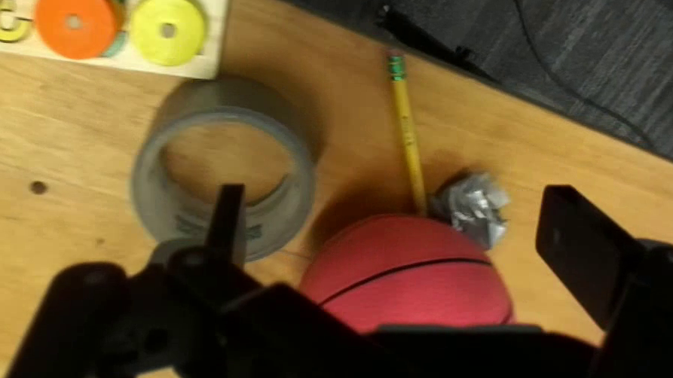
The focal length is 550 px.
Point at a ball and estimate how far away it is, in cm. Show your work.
Location: (399, 272)
Endpoints: (302, 278), (492, 266)
Span in the image = sqrt((492 - 302)**2 + (278 - 266)**2) = 190 px
Actual span ~ 9.8 cm
Distance = focal length * actual span / span in the image = 550 * 9.8 / 190 = 28.4 cm
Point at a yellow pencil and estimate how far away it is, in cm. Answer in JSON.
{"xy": [396, 62], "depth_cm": 29.9}
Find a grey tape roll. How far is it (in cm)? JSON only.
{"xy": [229, 99], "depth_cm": 26.7}
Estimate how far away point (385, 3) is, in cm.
118.2
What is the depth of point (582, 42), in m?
1.26
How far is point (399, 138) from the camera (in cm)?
32.5
